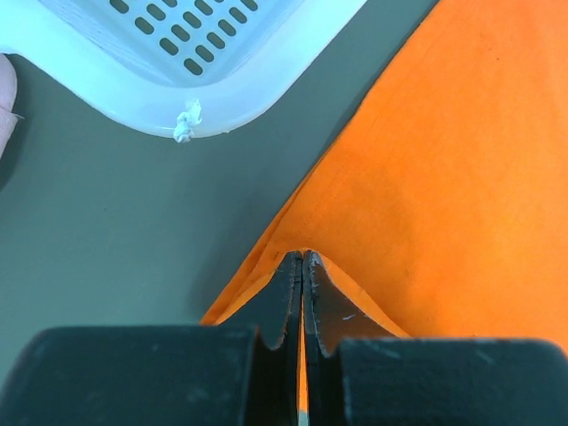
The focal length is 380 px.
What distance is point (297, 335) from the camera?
0.083 meters

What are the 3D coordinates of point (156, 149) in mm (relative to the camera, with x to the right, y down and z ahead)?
(-69, -34, 209)

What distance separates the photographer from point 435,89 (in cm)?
23.7

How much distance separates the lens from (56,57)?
0.103 meters

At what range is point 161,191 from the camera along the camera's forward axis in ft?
0.688

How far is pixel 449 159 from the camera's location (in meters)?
0.238

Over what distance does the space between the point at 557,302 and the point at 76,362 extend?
0.305m

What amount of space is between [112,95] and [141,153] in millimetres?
107

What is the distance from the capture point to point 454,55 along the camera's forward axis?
239mm

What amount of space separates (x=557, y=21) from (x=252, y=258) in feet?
0.858

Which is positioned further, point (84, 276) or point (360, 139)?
point (360, 139)

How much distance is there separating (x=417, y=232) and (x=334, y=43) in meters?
0.125

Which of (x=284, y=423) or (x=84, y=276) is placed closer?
(x=284, y=423)

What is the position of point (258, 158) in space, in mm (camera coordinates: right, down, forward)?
(-14, -31, 219)

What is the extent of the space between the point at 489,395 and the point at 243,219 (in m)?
0.192

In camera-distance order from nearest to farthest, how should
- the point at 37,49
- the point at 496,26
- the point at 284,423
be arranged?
the point at 284,423, the point at 37,49, the point at 496,26

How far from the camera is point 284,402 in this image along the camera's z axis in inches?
2.29

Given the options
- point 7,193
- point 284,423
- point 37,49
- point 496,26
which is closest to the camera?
point 284,423

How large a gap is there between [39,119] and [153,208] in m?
0.072

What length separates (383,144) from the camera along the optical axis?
0.755ft

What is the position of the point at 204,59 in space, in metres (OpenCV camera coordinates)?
(-0.044, -0.085, 0.211)

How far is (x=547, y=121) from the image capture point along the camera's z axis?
25.1 centimetres

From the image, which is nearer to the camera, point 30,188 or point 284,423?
point 284,423
